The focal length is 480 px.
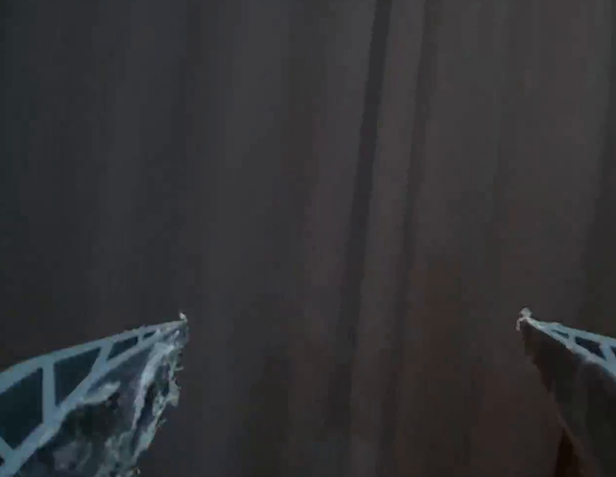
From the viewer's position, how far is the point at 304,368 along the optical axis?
91.8 cm

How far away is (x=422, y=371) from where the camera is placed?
0.905m

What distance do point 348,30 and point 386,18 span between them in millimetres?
73

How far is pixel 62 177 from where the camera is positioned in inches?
34.82

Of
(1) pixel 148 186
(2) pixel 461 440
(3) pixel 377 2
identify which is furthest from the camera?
(2) pixel 461 440

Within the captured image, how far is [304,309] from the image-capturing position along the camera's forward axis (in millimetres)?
901

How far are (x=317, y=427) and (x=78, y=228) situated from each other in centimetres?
58.2

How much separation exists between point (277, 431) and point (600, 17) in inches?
40.19

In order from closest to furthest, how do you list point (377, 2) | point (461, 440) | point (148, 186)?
1. point (377, 2)
2. point (148, 186)
3. point (461, 440)

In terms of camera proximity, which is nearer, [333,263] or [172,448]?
[333,263]

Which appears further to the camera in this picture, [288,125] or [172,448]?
[172,448]

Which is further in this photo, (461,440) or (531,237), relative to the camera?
(461,440)

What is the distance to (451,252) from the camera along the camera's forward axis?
881 mm

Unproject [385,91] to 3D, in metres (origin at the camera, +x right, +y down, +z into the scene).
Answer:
(0.135, -0.262, 0.826)

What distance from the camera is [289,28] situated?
2.763 ft

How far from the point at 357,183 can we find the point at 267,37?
31.1 centimetres

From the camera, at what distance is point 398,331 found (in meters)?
0.896

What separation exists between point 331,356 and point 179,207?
1.293 feet

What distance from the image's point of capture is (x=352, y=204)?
34.28 inches

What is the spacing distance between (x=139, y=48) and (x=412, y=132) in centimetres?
51.1

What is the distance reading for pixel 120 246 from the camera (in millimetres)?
887

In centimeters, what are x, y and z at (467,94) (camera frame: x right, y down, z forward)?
(29.3, -26.7, 84.3)

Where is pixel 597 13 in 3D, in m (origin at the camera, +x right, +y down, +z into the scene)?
(0.546, -0.426, 0.793)
